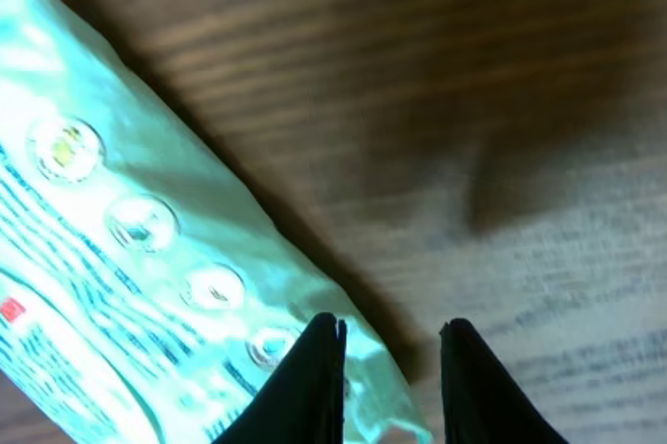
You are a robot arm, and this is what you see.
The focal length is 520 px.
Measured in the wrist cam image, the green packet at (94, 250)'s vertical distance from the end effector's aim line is 1.2 cm up.
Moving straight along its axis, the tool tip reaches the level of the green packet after 1.1 cm.
